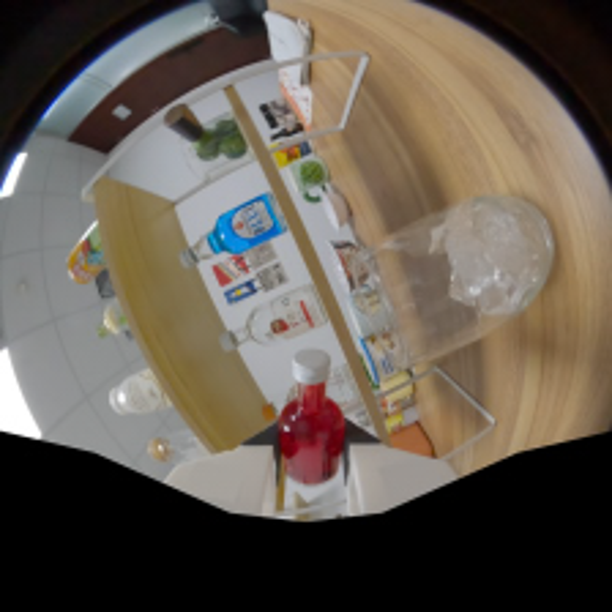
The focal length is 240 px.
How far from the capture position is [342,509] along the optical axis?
78.2 cm

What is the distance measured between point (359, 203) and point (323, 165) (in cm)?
18.0

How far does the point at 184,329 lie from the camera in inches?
10.17

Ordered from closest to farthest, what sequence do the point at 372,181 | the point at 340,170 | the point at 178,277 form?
the point at 178,277
the point at 372,181
the point at 340,170

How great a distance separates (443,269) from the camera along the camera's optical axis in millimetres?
82

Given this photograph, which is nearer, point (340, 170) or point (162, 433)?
point (340, 170)

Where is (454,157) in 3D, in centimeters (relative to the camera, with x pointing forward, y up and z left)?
(14.2, 13.0, -12.8)

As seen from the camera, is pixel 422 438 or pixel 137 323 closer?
pixel 137 323

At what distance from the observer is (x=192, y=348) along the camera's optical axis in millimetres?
259

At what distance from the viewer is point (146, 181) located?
1770mm

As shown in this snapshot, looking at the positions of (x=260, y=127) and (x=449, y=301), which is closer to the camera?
(x=449, y=301)

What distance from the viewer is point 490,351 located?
208mm

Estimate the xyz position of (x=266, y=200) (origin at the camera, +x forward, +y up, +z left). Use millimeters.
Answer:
(173, 84, 31)

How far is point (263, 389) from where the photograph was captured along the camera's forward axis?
220.6 cm

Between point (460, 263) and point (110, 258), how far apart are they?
0.858ft

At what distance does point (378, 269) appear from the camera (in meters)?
0.09

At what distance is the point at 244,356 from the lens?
7.011 feet

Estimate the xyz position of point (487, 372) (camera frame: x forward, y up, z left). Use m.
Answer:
(0.225, -0.082, -0.227)

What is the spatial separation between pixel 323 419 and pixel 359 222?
20.32 inches

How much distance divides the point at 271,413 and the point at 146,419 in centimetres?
200.4

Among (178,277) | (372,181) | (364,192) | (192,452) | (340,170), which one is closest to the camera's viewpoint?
(192,452)

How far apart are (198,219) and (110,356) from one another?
1.41 meters

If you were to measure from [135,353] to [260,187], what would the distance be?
6.086ft
